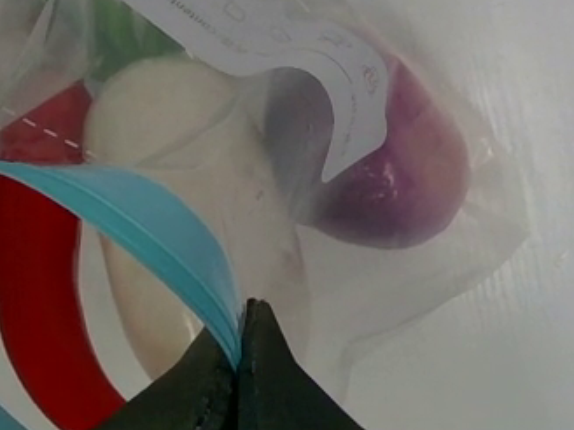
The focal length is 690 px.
Tell me the distance from the camera to the spot at pixel (317, 324). Give it in centimeters. 30.8
What distance separates the spot at pixel (431, 352) from the camera? Give it in centimeters. 30.9
Give me the depth of the spot at pixel (308, 128). Give it in centimeters. 28.3
How far away from the viewer does the spot at pixel (415, 418) sit? Give it in centimeters. 32.1
What distance is the spot at pixel (315, 325) from the camera at? Give it in centimeters. 30.8
The spot at pixel (55, 312) and the spot at pixel (464, 145): which one is nearer to the camera? spot at pixel (55, 312)
I'm wondering how far the spot at pixel (308, 128) is from the spot at pixel (55, 312). Give it in centimeters. 13.3
